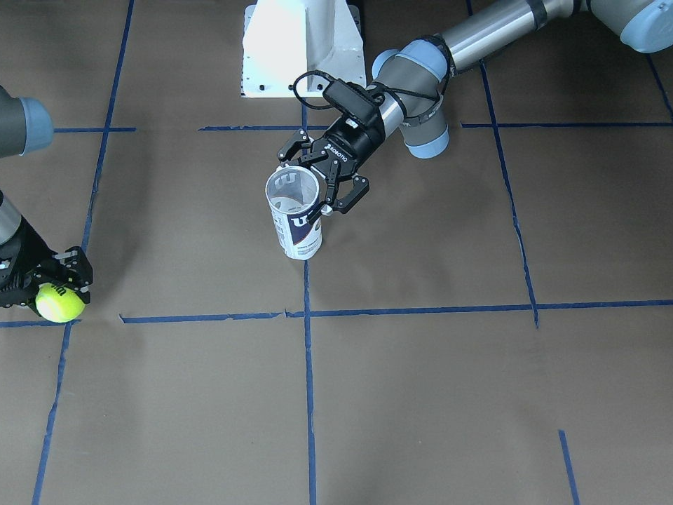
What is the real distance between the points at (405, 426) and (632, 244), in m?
0.56
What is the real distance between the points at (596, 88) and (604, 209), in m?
0.31
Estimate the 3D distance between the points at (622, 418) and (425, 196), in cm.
50.4
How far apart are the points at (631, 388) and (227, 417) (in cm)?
66.6
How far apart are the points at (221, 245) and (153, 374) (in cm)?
24.9
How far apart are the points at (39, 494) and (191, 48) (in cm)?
89.4
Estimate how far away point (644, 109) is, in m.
1.06
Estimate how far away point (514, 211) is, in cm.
94.6
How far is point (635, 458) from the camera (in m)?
0.76
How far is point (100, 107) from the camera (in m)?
1.00
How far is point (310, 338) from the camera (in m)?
0.82
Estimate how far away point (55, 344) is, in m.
0.80
